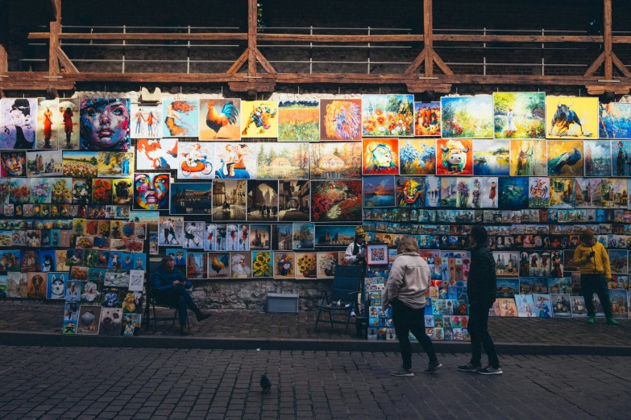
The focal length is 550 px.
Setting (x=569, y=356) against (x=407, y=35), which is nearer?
(x=569, y=356)

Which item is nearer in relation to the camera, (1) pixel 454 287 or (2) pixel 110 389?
(2) pixel 110 389

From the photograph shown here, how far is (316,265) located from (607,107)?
22.9ft

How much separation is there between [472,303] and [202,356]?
393 cm

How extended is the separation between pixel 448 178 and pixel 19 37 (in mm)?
9770

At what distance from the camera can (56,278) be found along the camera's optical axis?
11375 mm

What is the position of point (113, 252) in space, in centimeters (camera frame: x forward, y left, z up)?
(920, 338, -71)

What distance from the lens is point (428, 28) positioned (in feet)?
37.6

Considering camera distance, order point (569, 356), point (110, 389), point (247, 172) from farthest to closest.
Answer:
point (247, 172) → point (569, 356) → point (110, 389)

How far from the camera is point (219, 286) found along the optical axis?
11.4 meters

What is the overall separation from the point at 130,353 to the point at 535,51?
34.5ft

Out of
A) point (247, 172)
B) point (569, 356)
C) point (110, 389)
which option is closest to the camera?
point (110, 389)

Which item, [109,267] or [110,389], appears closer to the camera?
[110,389]

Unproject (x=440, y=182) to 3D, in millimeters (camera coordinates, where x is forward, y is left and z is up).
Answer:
(11469, -2605, 580)

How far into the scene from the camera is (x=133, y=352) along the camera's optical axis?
8.20 m

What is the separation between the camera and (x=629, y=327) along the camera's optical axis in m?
10.1

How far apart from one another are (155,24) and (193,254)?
5270 millimetres

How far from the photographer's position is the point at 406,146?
11438 mm

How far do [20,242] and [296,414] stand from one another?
8622 millimetres

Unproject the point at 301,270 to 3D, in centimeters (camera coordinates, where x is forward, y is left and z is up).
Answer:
(1132, 28, -125)

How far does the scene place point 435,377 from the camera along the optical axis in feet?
22.8

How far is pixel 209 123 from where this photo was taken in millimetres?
11398

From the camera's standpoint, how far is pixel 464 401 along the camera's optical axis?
588 centimetres
